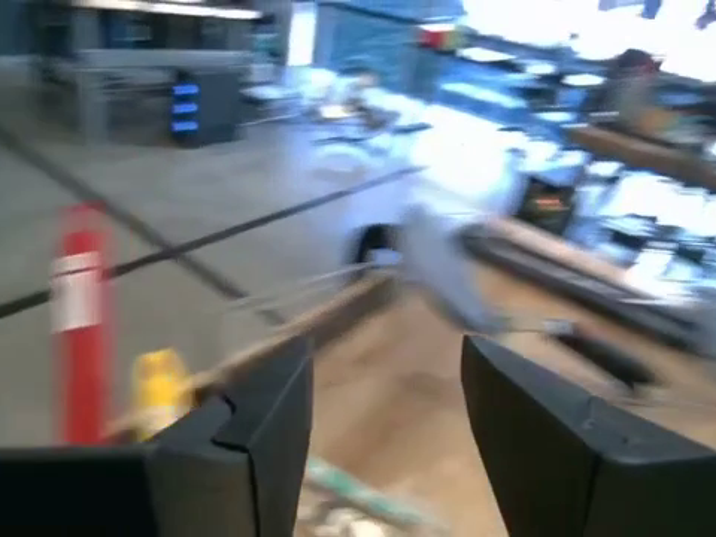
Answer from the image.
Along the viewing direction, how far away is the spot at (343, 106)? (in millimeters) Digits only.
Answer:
3840
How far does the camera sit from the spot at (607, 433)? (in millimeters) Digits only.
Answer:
63
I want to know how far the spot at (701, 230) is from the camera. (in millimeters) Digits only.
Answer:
2027
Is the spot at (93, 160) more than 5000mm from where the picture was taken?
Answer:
no
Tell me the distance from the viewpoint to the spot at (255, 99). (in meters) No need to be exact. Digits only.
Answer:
4.09
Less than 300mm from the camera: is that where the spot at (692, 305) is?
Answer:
no
